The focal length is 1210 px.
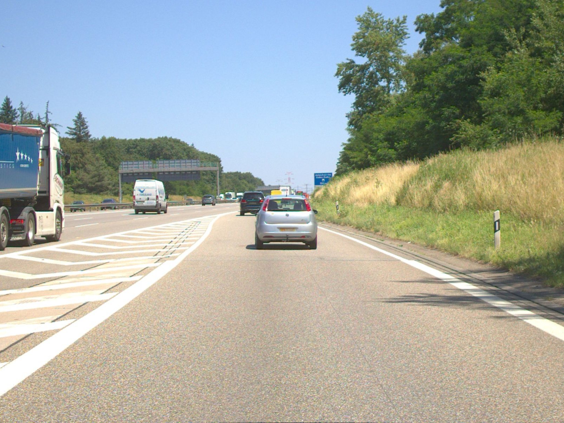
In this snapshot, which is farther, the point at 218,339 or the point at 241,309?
the point at 241,309

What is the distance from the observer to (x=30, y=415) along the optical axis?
27.6ft

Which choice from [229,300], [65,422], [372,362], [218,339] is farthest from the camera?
[229,300]

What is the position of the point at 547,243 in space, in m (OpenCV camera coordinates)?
(5.51, 0.65, 24.97)

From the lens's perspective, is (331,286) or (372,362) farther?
(331,286)

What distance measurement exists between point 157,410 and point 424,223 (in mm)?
33204

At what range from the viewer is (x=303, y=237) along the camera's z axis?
103 feet

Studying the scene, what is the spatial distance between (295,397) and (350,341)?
3.43 m

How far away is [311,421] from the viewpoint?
819cm

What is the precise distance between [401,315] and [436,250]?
54.2 ft

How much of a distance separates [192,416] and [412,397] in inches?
70.3

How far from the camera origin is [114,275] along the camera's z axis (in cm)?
2266

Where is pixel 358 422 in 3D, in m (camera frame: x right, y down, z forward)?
(0.52, 1.42, 8.21)

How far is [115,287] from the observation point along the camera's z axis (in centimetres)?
1968

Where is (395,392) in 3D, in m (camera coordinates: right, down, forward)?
(0.88, 1.39, 9.32)

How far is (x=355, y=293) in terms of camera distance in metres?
18.7

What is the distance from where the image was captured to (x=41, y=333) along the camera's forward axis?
43.9ft

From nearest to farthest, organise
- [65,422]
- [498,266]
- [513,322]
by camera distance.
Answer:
1. [65,422]
2. [513,322]
3. [498,266]

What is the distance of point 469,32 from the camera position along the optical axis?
248 feet

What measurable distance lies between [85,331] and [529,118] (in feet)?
141

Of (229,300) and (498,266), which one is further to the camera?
(498,266)

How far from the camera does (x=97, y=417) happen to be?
832 cm

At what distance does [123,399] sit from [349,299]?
8874mm
